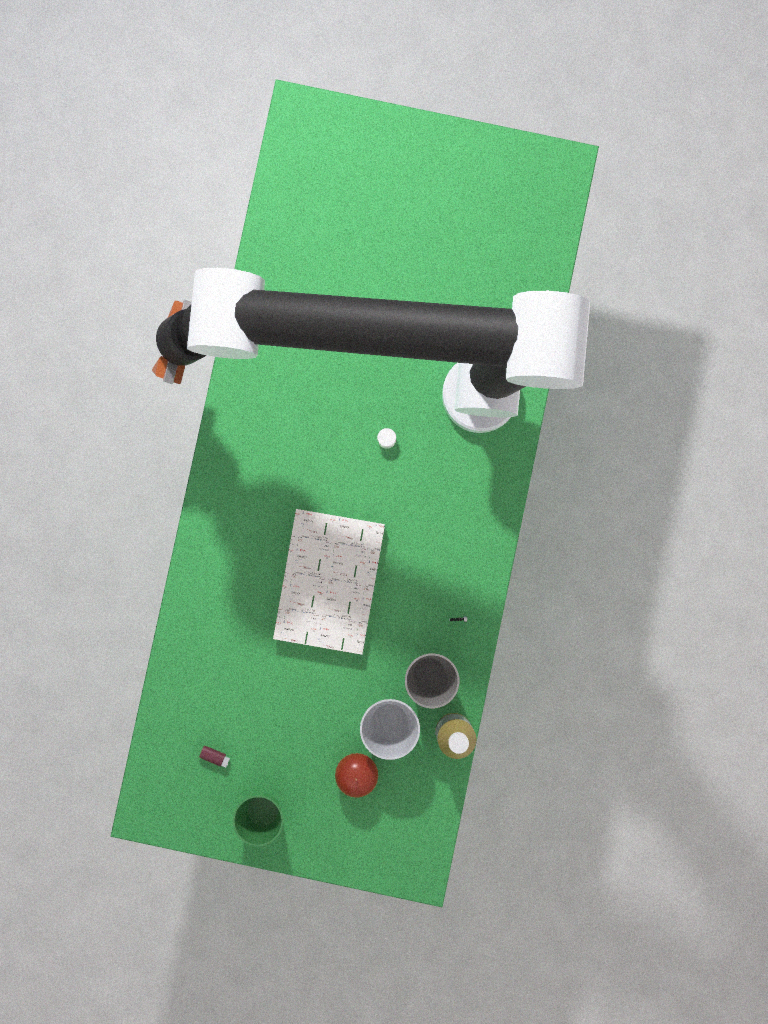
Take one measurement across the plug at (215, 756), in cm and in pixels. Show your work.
True size ≈ 4.6 cm
Opposite edges: (201, 751), (228, 762)
Size in the image = √((228 - 201)² + (762 - 751)²) = 29 px
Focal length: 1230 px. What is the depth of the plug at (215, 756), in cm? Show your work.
Depth = focal length · true size / size in the image = 1230 · 4.6 / 29 = 195.1 cm
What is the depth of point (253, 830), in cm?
192.7
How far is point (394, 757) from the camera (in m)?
1.876
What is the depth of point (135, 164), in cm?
267.2
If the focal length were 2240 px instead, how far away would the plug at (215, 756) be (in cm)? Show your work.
Depth = focal length · true size / size in the image = 2240 · 4.6 / 29 = 355.3 cm
